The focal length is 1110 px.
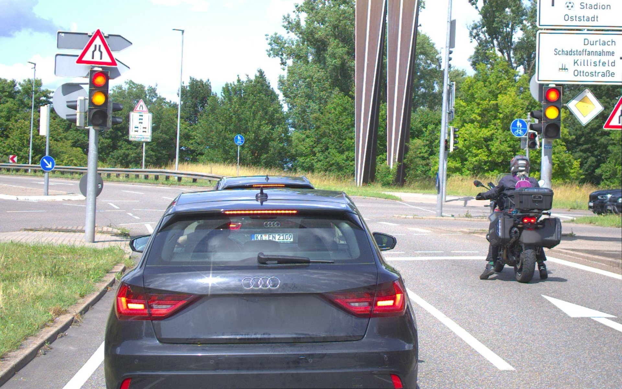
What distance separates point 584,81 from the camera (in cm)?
2337

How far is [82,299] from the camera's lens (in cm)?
1212

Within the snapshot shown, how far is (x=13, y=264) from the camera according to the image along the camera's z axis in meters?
15.1

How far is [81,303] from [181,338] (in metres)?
6.52

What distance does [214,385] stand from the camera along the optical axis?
564 cm

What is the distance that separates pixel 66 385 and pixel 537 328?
498 centimetres

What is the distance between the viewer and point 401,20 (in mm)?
64051

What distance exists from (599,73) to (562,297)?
1101 cm

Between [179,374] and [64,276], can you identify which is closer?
[179,374]

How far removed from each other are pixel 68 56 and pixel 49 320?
12.6 m

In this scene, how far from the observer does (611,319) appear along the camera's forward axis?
11.6m

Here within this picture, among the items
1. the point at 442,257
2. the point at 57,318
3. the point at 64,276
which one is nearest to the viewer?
the point at 57,318

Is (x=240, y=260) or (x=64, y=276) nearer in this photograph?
(x=240, y=260)

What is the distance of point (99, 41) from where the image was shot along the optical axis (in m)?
22.1

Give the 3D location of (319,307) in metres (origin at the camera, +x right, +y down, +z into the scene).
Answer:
(0.05, 0.60, 5.69)

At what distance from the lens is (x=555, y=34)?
2348 cm

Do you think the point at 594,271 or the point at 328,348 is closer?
the point at 328,348

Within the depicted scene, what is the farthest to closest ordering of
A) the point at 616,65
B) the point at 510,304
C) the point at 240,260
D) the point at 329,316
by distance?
the point at 616,65, the point at 510,304, the point at 240,260, the point at 329,316

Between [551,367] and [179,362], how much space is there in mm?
4029

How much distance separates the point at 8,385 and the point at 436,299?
636cm

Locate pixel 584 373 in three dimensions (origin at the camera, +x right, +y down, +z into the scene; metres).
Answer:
(2.08, 1.37, 8.39)

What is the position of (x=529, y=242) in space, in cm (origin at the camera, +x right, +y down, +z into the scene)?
(295, 69, 1485)

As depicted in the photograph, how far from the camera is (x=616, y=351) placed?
379 inches
